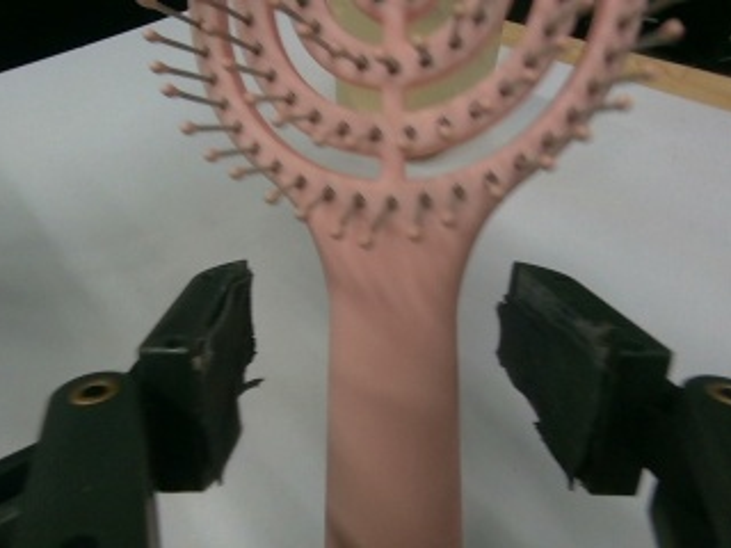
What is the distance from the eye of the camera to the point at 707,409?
0.064 meters

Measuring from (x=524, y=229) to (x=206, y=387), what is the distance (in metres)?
0.228

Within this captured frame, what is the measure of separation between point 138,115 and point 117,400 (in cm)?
36.7

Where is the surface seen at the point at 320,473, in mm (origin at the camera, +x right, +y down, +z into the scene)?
(-16, 72, 179)

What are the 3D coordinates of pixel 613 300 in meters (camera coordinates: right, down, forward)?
(0.111, 0.012, 0.233)

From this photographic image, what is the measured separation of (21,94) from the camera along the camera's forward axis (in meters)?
0.404

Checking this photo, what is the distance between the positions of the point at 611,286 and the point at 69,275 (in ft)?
0.889

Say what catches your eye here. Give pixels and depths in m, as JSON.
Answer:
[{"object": "handle", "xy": [391, 387], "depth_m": 0.101}]

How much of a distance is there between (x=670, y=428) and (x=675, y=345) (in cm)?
16.9

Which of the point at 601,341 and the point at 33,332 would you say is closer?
the point at 601,341

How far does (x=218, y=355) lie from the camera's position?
7.5 cm

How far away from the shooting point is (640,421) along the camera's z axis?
7.4cm

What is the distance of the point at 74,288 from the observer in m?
0.246

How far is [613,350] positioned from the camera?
0.231 feet

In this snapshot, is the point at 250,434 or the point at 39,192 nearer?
the point at 250,434

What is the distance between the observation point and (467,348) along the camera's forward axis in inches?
8.50

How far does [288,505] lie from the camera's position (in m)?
0.171

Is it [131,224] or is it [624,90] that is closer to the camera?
[131,224]
